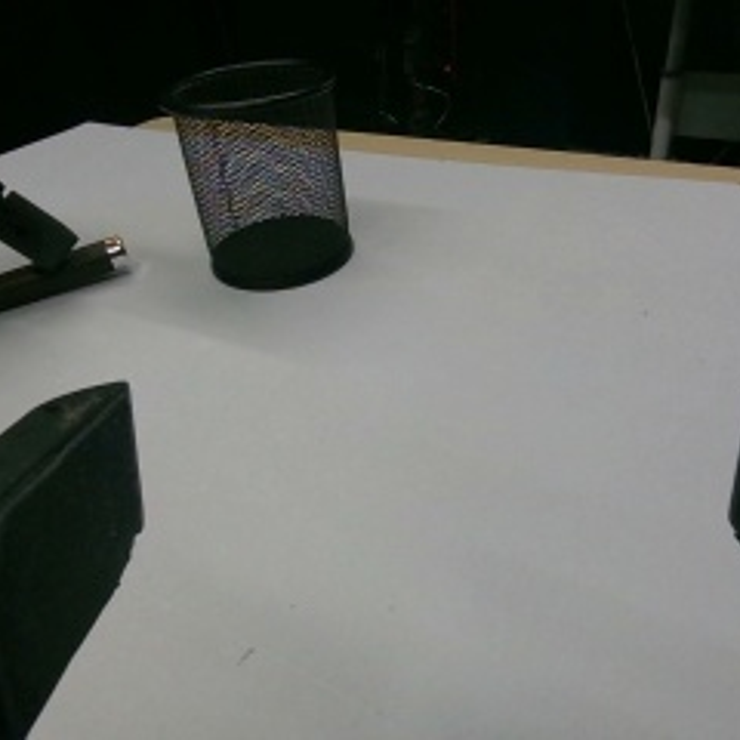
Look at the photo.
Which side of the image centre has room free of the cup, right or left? Right
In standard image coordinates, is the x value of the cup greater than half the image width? No
